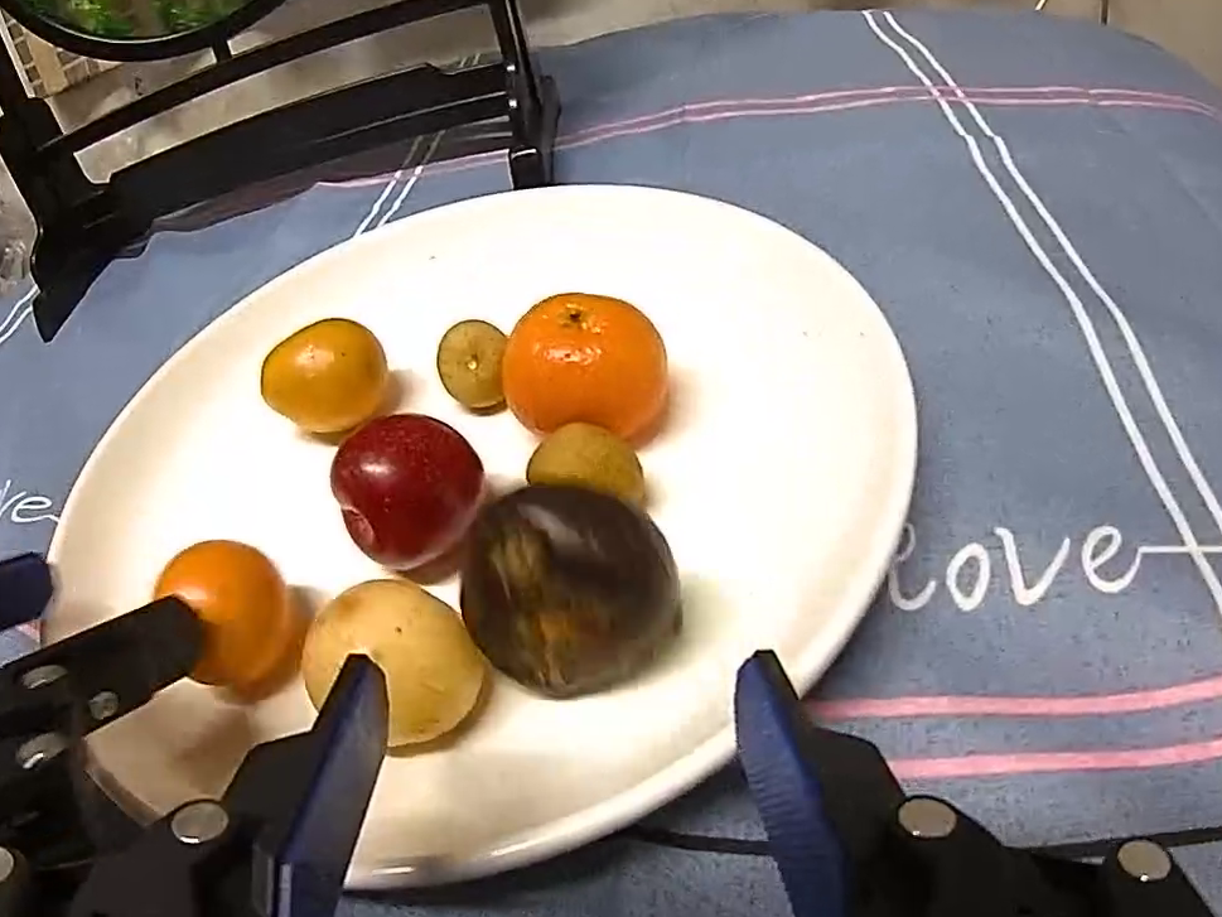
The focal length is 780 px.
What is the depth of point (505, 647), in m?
0.161
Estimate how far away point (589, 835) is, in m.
0.117
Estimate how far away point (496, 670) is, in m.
0.167
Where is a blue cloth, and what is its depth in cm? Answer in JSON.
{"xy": [1218, 439], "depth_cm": 16.1}
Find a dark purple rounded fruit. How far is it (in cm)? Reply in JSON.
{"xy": [566, 587], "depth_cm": 15.6}
